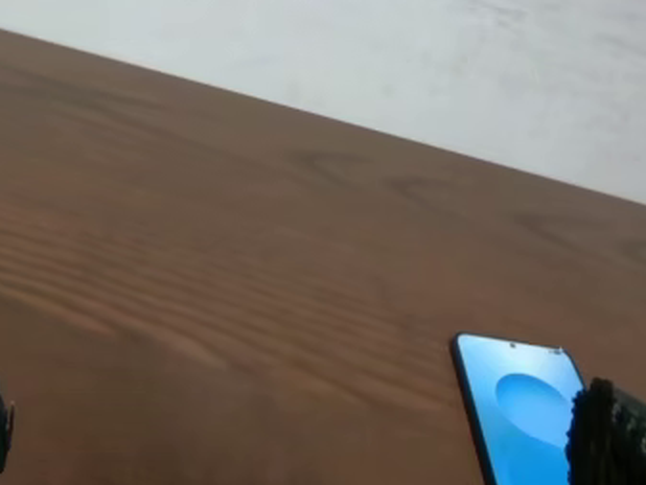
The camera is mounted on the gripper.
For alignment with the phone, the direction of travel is right.
